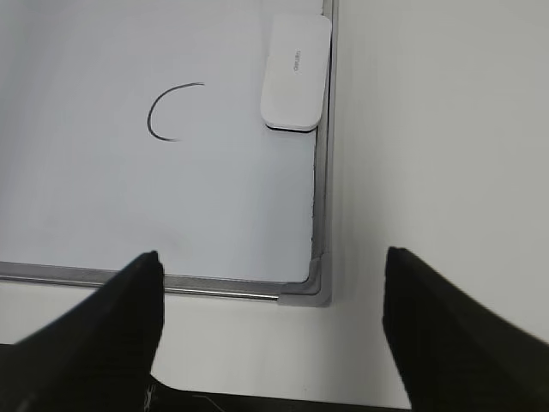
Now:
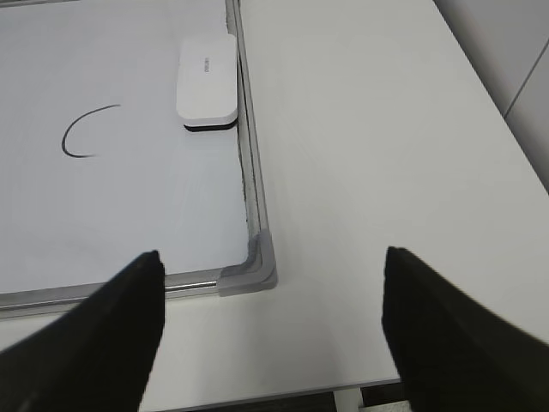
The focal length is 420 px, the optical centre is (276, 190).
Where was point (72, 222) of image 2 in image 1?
[157, 209]
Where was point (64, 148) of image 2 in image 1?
[150, 127]
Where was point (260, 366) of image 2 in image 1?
[305, 376]
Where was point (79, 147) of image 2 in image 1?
[163, 128]
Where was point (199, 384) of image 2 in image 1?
[253, 380]
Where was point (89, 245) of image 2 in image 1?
[171, 236]
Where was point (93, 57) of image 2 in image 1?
[181, 18]
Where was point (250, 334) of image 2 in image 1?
[300, 346]
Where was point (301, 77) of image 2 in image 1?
[390, 76]
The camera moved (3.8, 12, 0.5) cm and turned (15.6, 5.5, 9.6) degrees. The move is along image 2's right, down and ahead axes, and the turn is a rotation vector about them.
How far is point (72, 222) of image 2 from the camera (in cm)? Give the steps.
In image 1: (157, 209)
Lens distortion: small
Without the rotation = (157, 209) rotated by (-15.6, -5.5, -9.6) degrees = (119, 356)
Parallax in y = 356 - 222 = 134 px
Pixels from centre = 356 - 190 = 166 px
Depth = (focal length * move down - pixels from centre * move ahead) / parallax = (420 * 12 - 166 * 0.5) / 134 = (5040 - 83) / 134 = 4957 / 134 = 37.0 cm
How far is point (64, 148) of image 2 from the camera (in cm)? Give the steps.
In image 1: (150, 127)
Lens distortion: small
Without the rotation = (150, 127) rotated by (-15.6, -5.5, -9.6) degrees = (105, 268)
Parallax in y = 268 - 148 = 120 px
Pixels from centre = 268 - 190 = 78 px
Depth = (focal length * move down - pixels from centre * move ahead) / parallax = (420 * 12 - 78 * 0.5) / 120 = (5040 - 39) / 120 = 5001 / 120 = 41.7 cm
